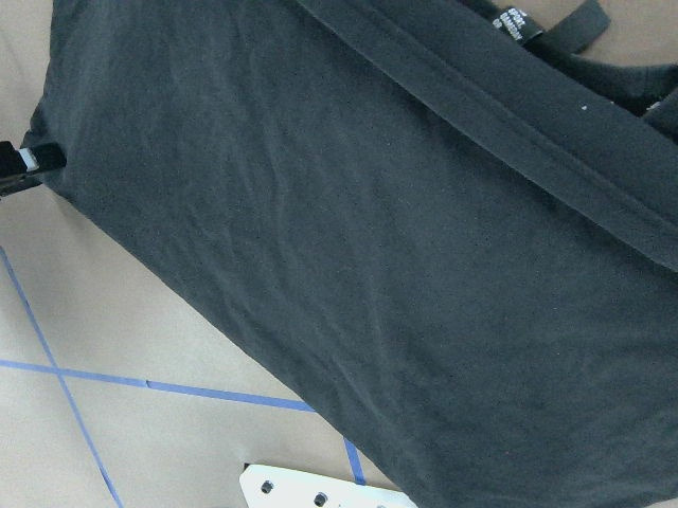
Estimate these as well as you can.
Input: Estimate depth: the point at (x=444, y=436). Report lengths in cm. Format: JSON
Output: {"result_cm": 36.7}
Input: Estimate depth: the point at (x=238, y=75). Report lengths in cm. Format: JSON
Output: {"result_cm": 32.6}
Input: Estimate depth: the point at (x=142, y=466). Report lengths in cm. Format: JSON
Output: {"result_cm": 59.4}
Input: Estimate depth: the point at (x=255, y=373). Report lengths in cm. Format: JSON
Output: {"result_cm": 44.1}
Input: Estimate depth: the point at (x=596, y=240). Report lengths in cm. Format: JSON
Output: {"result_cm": 27.4}
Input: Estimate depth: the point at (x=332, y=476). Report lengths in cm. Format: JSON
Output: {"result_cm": 45.3}
